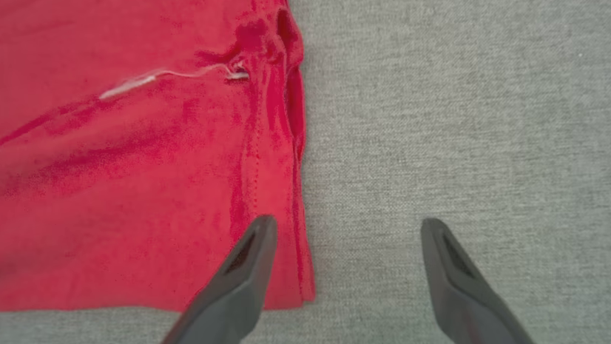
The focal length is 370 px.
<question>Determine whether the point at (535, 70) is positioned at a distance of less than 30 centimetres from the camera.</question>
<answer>yep</answer>
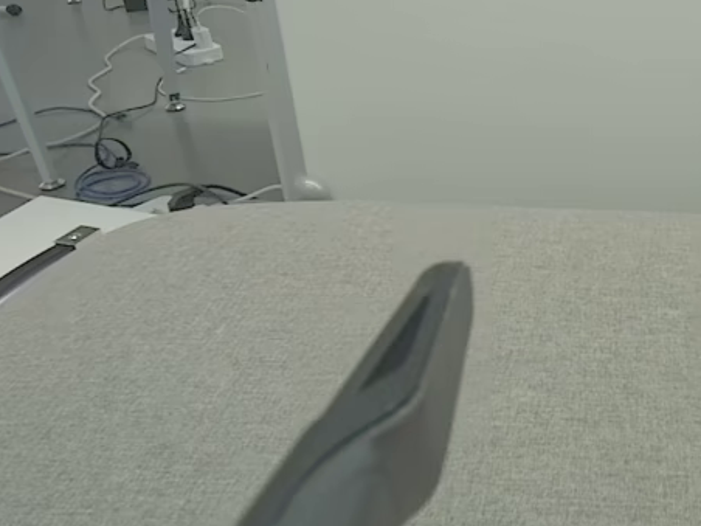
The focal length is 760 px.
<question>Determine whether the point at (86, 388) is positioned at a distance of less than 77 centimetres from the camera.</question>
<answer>yep</answer>
